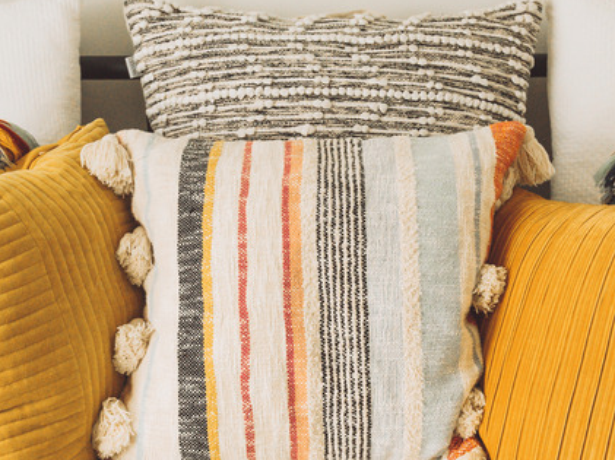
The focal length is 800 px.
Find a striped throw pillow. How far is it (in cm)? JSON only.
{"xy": [310, 298], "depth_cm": 102.5}
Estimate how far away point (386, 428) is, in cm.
104.2
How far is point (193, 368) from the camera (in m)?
1.037
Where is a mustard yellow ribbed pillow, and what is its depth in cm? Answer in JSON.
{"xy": [8, 322], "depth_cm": 94.1}
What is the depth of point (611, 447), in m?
0.898
